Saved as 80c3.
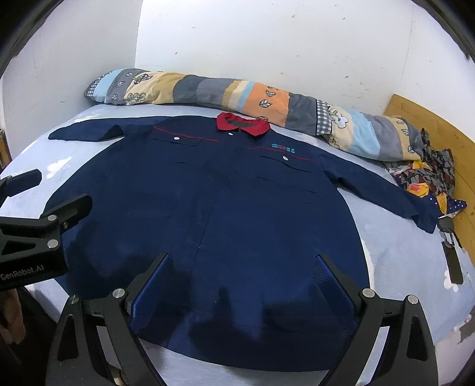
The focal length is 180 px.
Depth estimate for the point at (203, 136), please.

Approx. 438 millimeters.

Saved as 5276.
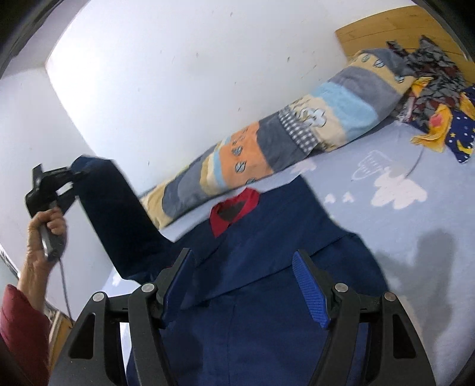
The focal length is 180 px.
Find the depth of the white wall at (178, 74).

Approx. 843 millimeters.

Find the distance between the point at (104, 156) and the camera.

Approx. 1106 millimeters.

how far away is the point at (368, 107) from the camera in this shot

Approx. 404 millimeters.

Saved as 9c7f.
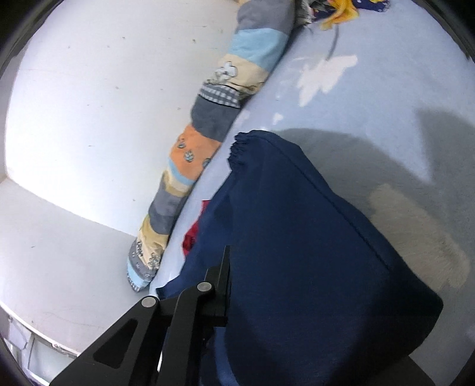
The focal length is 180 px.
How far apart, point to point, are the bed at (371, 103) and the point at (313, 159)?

Approx. 97 millimeters.

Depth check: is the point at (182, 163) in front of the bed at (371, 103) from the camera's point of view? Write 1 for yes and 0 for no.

0

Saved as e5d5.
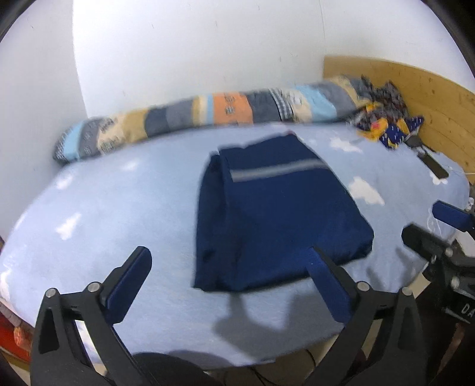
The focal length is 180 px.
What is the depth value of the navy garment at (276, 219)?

Approx. 231 millimeters.

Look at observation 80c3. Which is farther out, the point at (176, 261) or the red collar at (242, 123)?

The red collar at (242, 123).

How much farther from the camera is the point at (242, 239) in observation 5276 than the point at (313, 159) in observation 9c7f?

233 millimeters.

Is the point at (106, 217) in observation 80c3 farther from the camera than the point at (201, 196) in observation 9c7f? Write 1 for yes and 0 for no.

0

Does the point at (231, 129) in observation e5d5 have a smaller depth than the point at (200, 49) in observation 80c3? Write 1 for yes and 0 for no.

1

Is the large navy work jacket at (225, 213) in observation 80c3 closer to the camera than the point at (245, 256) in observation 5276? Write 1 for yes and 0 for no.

1

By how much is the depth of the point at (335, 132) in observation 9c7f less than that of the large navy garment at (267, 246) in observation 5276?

185 millimeters.

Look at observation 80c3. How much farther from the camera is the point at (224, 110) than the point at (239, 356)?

Approx. 538 millimeters.

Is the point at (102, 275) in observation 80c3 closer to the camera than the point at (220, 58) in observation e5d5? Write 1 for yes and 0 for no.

1

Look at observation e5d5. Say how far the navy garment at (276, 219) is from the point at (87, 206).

Approx. 453 millimeters.

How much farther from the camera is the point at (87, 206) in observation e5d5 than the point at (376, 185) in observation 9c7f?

248 millimeters.

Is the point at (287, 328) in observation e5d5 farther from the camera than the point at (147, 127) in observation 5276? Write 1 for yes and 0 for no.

0

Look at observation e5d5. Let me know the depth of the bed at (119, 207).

Approx. 352 millimeters.

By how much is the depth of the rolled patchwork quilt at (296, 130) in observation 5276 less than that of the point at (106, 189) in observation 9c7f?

574 millimeters.

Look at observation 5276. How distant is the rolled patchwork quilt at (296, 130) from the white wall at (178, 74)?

Approx. 855 millimeters.

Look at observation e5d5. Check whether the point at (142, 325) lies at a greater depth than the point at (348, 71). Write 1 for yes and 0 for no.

0

